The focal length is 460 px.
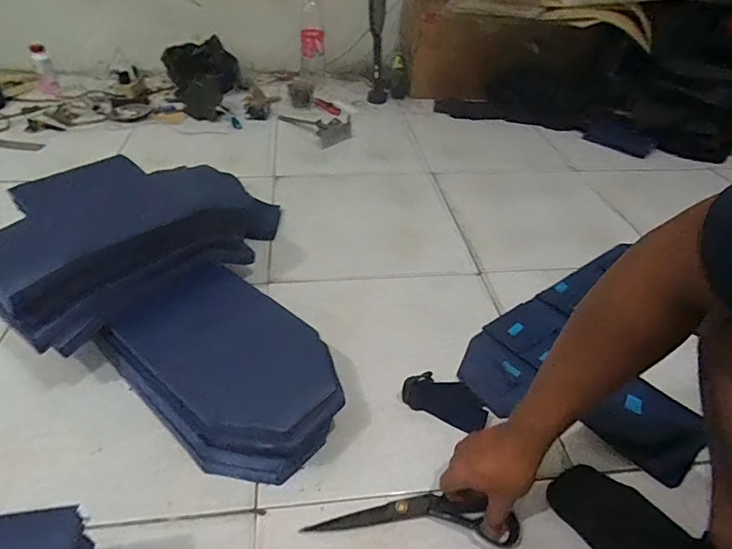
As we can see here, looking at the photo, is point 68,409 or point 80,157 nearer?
point 68,409

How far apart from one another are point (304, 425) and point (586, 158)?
1.210m

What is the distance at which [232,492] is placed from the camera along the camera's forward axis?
555 millimetres

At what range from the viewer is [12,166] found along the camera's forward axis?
44.35 inches

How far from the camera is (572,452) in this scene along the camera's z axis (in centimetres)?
61.4

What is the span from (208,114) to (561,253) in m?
1.050

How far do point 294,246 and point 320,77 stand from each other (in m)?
0.865

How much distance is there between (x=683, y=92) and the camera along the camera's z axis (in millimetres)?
1360

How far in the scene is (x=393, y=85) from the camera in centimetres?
176.5

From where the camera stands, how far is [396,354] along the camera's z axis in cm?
71.7

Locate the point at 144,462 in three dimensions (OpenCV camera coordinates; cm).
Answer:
(-27.5, 23.4, 57.7)

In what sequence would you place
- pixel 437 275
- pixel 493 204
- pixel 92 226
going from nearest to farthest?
pixel 92 226 < pixel 437 275 < pixel 493 204

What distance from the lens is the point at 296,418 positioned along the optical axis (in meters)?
0.532

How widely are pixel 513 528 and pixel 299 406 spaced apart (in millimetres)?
277

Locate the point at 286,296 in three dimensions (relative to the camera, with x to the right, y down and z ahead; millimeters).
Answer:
(-139, 39, 805)

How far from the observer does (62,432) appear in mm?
600

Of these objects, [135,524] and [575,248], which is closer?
[135,524]

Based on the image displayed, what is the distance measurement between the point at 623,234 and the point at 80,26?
5.945 ft

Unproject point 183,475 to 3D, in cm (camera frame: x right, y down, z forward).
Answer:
(-22.3, 24.6, 56.8)

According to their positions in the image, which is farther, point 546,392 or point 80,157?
point 80,157

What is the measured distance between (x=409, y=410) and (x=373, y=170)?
0.771 metres

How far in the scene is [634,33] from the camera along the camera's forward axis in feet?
4.924

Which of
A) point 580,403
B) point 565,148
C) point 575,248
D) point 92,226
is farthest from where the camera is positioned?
point 565,148
